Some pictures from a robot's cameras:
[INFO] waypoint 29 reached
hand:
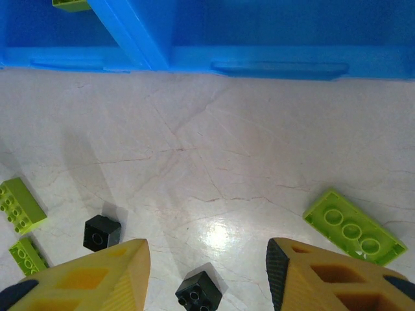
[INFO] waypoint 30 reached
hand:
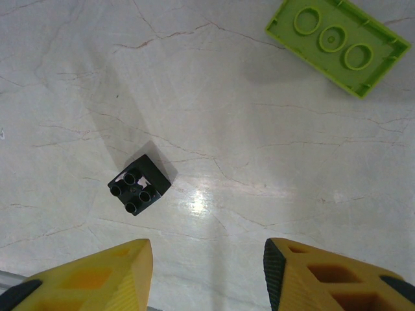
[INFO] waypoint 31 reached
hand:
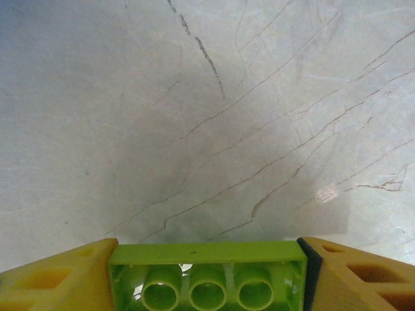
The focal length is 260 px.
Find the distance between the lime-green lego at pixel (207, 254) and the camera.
8.2 centimeters.
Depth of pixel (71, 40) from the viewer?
8.6 centimeters.
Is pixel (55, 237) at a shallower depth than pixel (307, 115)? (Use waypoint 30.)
No.
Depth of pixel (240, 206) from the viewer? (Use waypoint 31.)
9.9 centimeters.
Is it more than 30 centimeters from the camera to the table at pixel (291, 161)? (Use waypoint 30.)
No.
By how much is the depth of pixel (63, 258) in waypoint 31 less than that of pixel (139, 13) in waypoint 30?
8.7 centimeters.
